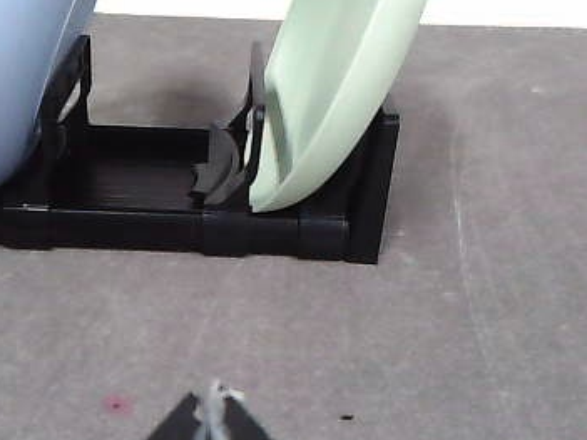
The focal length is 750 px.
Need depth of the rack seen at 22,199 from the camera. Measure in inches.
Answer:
14 inches
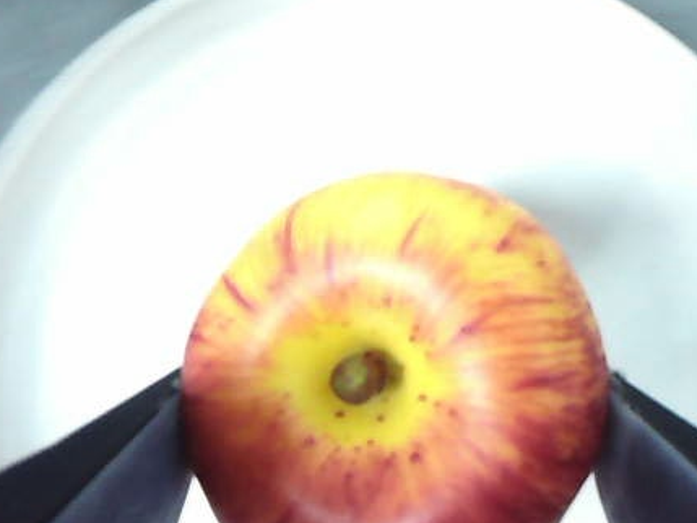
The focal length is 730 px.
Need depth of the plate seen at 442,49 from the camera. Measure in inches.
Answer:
7 inches
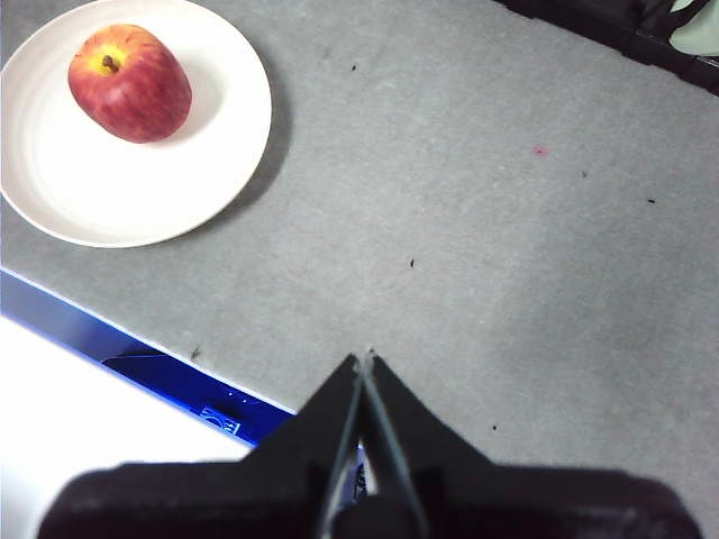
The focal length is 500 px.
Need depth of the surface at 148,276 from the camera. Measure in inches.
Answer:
14 inches
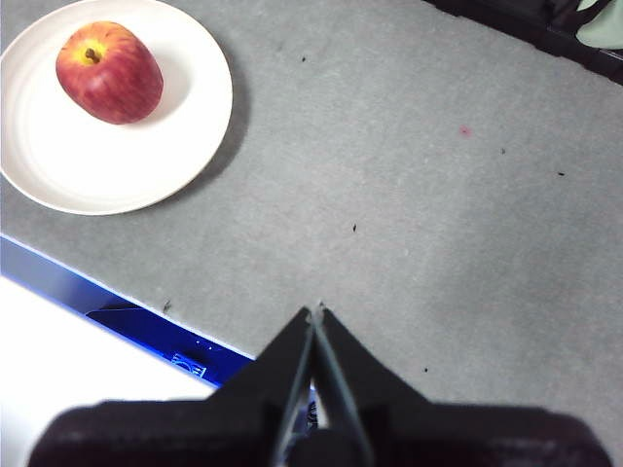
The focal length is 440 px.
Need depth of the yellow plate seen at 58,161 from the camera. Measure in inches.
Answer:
15 inches
